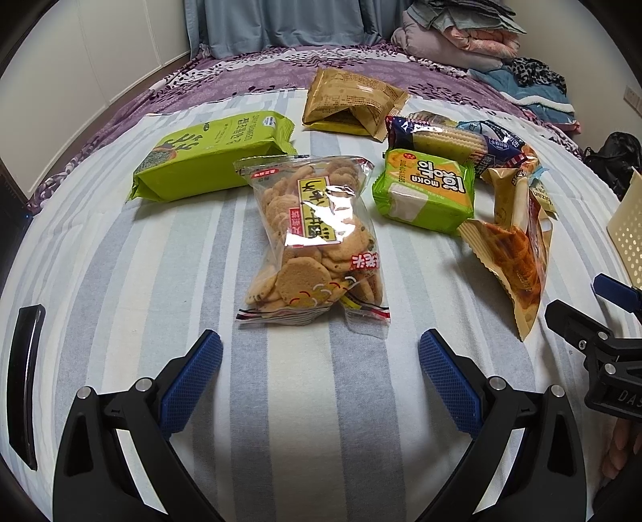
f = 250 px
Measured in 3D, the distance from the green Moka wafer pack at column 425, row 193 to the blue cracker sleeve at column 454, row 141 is 63 mm.
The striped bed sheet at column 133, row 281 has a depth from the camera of 138 mm.
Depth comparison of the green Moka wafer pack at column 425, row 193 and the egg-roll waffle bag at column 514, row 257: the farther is the green Moka wafer pack.
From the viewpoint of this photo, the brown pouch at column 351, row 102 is 200 mm away.
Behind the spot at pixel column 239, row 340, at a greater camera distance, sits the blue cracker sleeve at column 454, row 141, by 36 mm.
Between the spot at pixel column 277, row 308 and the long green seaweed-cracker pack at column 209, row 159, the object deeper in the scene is the long green seaweed-cracker pack at column 209, row 159.
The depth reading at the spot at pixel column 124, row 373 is 103 mm.
